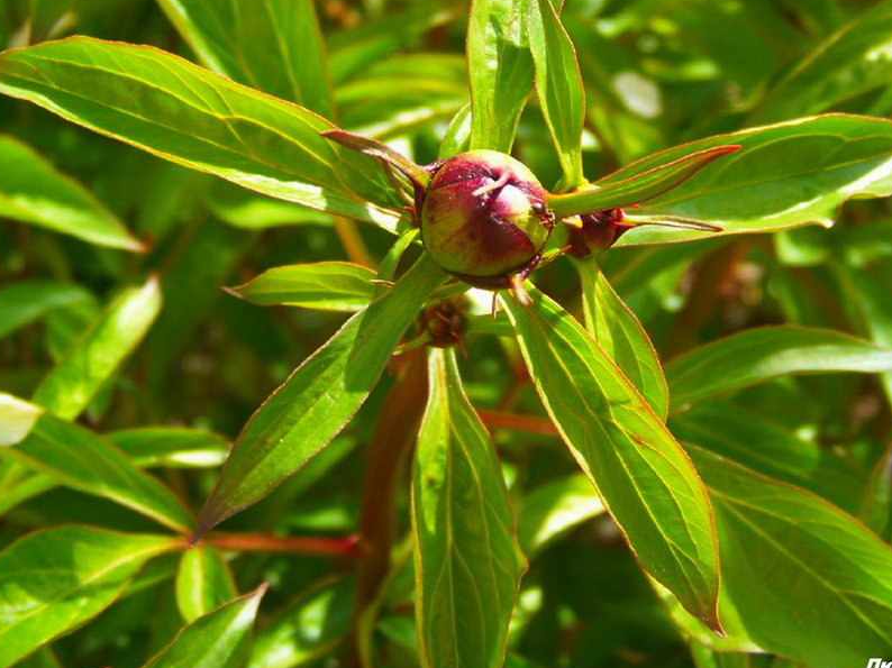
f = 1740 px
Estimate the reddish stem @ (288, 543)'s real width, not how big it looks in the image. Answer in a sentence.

The reddish stem @ (288, 543) measures 0.4 centimeters across.

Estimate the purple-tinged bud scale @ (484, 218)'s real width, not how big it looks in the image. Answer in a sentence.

The purple-tinged bud scale @ (484, 218) measures 2.4 centimeters across.

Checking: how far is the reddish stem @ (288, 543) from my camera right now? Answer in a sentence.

The estimated depth of the reddish stem @ (288, 543) from the camera is 41.3 centimeters.

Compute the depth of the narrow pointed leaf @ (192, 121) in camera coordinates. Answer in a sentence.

The camera sees the narrow pointed leaf @ (192, 121) at a depth of 32.4 centimeters.

